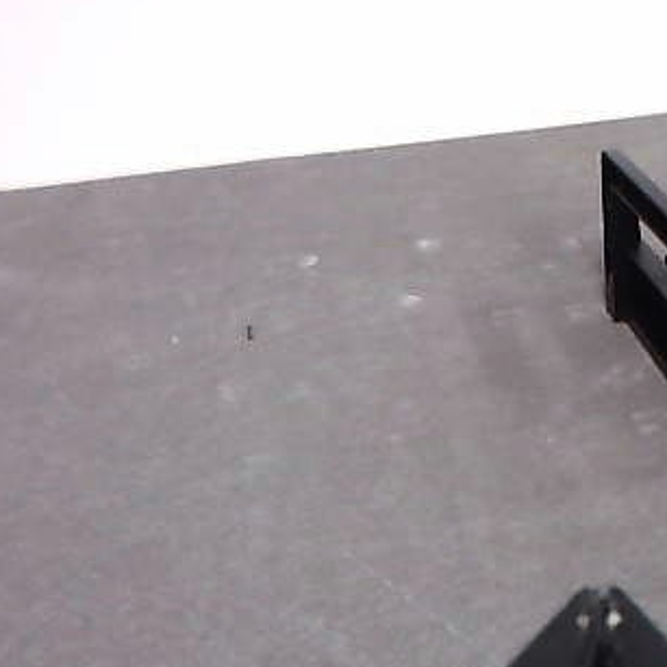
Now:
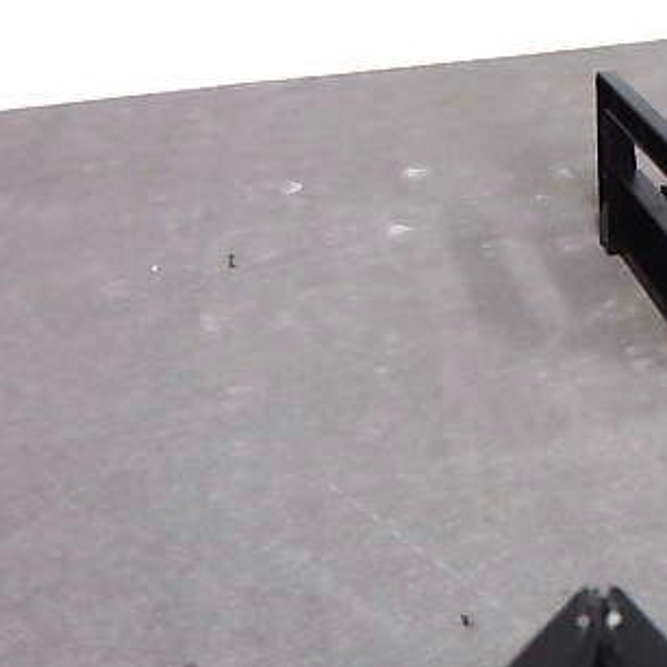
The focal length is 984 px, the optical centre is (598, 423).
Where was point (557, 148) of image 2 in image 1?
[565, 219]
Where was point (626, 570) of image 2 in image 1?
hidden
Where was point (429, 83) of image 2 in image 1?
[440, 157]
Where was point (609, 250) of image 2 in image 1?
[615, 318]
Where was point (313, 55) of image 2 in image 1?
[330, 132]
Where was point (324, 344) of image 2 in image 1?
[339, 413]
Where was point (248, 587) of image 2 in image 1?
[264, 654]
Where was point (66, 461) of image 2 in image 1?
[88, 531]
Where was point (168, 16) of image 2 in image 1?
[190, 97]
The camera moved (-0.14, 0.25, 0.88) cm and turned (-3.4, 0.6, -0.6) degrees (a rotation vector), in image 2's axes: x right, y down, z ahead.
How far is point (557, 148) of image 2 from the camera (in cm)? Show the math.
Match in image 1: (565, 219)
Lens distortion: small
With the camera's turn undone = (565, 219) rotated by (3.4, -0.6, 0.6) degrees = (557, 157)
Disparity in y = 157 − 148 = 9 px, too small to triangulate
Depth by eye ≈ 55.8 cm
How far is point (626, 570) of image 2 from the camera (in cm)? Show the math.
Match in image 1: hidden, so can't triangulate
Depth by eye ≈ 28.6 cm
